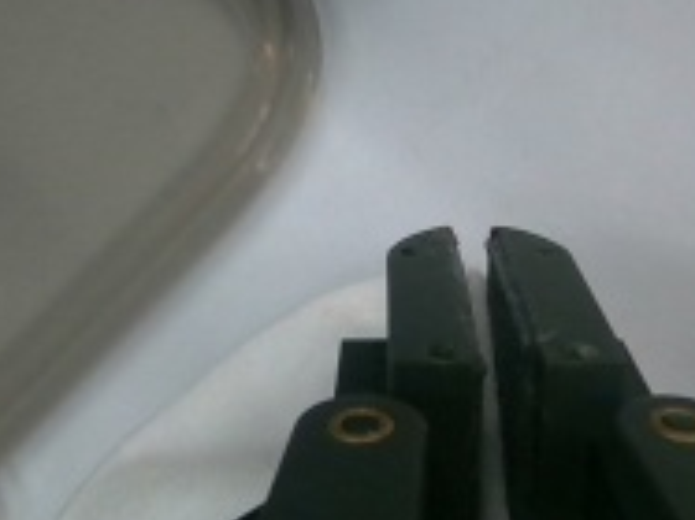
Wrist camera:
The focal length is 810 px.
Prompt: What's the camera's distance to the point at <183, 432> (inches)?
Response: 4.2 in

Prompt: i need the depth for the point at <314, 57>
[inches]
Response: 5.4 in

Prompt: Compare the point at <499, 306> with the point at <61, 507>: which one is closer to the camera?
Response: the point at <499, 306>

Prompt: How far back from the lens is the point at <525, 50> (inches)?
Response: 5.1 in

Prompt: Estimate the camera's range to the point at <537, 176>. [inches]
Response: 4.8 in

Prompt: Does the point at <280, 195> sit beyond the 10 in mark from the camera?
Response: no

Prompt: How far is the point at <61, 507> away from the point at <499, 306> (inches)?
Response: 2.9 in

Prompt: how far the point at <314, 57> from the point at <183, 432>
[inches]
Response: 2.6 in

